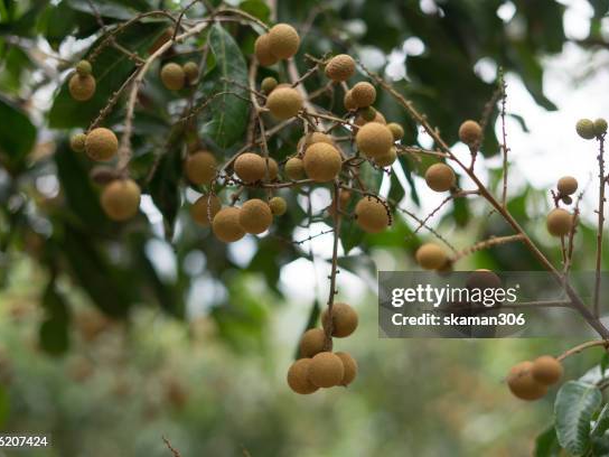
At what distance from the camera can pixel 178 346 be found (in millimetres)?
2739

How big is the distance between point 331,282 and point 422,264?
7 centimetres

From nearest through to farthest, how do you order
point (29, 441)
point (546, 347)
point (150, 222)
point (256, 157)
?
1. point (256, 157)
2. point (29, 441)
3. point (150, 222)
4. point (546, 347)

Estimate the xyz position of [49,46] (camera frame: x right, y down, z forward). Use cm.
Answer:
(-25, -18, 72)

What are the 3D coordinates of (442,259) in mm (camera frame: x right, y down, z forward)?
(95, 21, 512)

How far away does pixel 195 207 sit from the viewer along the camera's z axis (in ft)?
2.01

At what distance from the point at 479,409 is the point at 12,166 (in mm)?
2267

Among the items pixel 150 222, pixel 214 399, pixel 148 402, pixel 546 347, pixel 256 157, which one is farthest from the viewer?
pixel 214 399

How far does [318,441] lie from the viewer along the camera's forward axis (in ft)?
11.4

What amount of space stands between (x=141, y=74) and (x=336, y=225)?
17 centimetres

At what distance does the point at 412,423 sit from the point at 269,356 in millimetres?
1317

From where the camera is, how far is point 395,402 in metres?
3.27

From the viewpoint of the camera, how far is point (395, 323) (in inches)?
22.8

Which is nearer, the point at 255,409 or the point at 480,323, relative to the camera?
the point at 480,323

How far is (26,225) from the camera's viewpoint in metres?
1.29

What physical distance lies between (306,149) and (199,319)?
1.71 m

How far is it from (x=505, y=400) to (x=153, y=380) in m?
1.36

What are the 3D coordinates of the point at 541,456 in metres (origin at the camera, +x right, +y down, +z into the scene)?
(0.21, 0.20, 0.65)

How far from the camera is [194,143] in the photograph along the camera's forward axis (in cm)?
69

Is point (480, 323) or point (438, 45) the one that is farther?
point (438, 45)

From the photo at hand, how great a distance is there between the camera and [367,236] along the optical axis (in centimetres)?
116

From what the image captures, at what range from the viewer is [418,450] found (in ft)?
10.5

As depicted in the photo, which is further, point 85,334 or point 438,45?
point 85,334
